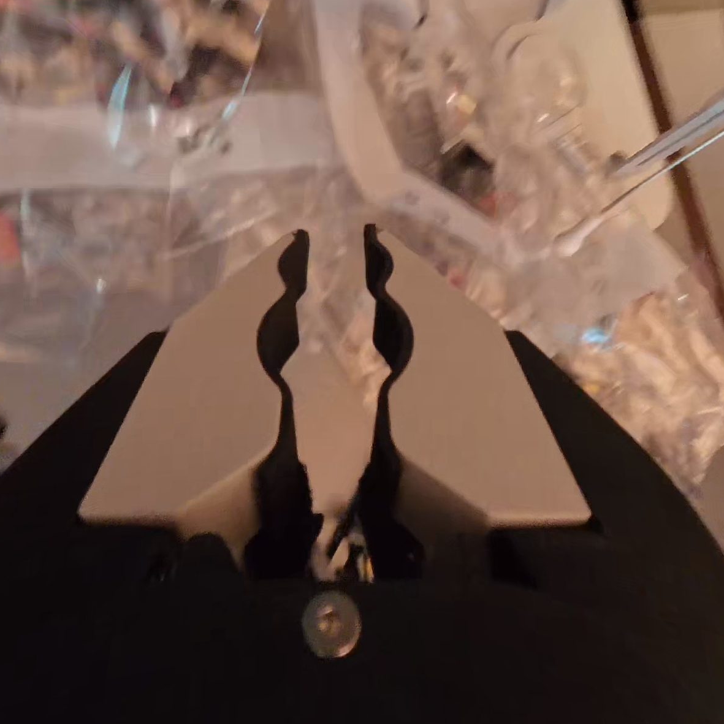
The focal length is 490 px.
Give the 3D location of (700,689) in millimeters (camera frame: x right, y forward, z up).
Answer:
(33, 56, -31)

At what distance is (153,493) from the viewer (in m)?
0.07

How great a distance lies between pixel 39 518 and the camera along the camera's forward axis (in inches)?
2.54

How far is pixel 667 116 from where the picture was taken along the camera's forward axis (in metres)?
0.35

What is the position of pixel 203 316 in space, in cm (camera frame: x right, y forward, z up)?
(-3.2, 9.5, 1.0)

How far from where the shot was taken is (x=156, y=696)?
49 millimetres

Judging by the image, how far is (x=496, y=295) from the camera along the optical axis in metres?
0.29

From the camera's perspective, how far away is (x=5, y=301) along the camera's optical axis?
0.23 meters

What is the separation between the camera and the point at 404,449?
0.07 meters

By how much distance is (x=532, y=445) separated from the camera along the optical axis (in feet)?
0.25

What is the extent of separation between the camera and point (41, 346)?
0.23 metres
